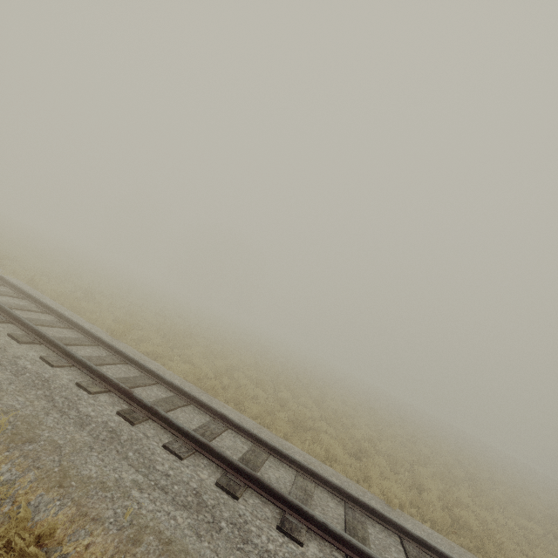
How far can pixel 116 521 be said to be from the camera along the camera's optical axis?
3.21 m

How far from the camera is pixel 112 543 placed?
3.01 meters

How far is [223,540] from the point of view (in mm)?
3607

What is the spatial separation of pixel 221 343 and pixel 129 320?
24.8 feet

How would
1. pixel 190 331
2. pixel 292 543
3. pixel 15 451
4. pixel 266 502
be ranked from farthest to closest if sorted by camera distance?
pixel 190 331 → pixel 266 502 → pixel 292 543 → pixel 15 451

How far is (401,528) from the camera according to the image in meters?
5.31

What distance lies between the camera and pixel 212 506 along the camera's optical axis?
396 centimetres

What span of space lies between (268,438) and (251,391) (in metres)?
4.02

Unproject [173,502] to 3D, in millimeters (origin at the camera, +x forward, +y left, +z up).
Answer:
(3838, 1445, -3076)

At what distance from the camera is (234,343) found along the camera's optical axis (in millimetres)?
22438

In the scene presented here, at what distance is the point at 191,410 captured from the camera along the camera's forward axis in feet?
21.3

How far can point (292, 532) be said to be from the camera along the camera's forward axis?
158 inches

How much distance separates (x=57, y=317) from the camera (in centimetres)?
812

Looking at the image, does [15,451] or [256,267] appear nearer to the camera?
[15,451]

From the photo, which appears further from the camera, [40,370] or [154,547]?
[40,370]

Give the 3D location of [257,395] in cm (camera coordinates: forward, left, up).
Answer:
(1195, 92, -499)

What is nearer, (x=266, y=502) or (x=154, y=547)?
(x=154, y=547)

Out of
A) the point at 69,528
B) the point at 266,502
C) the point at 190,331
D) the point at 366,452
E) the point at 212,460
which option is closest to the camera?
the point at 69,528

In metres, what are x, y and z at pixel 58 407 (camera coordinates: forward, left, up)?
(4.64, 3.66, -2.14)
